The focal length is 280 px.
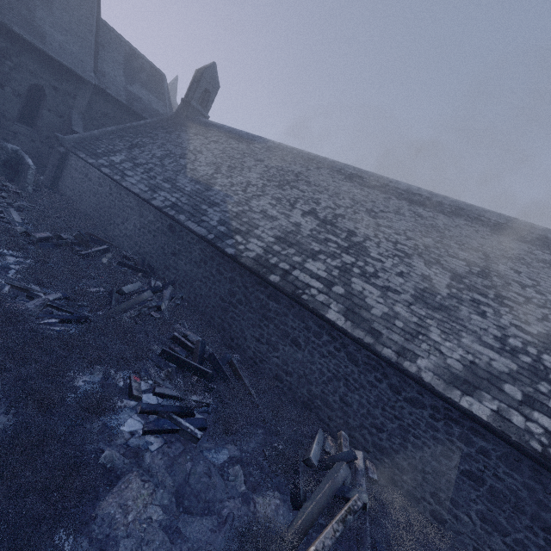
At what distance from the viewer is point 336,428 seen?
7.16 meters

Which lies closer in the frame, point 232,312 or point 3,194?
point 232,312

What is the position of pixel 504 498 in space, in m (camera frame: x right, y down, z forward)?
(4.50, 4.38, 5.43)

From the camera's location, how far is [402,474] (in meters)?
6.31

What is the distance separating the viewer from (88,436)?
430cm

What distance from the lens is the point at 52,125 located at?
17.6 m

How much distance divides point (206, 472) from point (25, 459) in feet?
8.44

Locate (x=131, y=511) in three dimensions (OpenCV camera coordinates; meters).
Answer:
(-1.94, 3.18, 3.71)

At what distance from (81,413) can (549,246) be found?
14634 mm

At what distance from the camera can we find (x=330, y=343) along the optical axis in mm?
7496

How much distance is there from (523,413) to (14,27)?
85.7 ft

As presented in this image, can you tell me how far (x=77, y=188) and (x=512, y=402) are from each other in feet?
67.3

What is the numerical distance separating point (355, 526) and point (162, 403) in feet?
14.0

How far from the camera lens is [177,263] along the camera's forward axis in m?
10.9

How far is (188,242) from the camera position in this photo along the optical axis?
10719 millimetres

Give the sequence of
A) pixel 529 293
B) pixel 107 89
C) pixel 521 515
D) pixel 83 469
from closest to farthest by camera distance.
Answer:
pixel 83 469
pixel 521 515
pixel 529 293
pixel 107 89

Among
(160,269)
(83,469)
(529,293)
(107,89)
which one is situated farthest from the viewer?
(107,89)

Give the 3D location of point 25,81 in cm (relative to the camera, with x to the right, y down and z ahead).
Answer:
(-1442, -1119, 1588)

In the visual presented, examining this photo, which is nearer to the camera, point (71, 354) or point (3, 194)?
point (71, 354)

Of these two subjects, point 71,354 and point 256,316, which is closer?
point 71,354

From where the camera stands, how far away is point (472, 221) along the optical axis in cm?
1128

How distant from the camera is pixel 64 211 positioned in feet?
42.8

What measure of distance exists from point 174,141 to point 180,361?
50.1 ft
